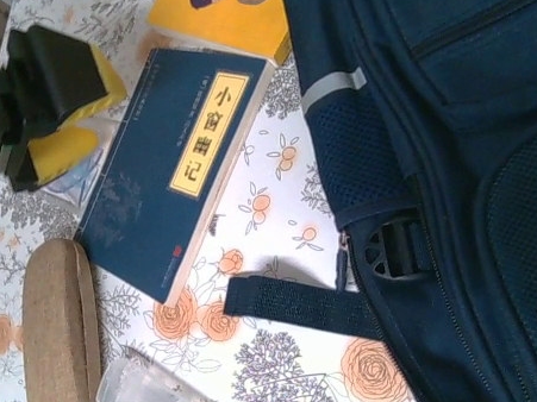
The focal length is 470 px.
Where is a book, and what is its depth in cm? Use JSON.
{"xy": [195, 100], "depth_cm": 34.9}
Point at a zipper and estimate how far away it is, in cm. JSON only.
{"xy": [516, 4], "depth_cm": 18.4}
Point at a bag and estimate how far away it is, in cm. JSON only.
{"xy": [455, 93], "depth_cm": 19.6}
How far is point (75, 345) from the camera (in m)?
0.341
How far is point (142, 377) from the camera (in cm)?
33.2
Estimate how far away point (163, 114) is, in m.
0.366
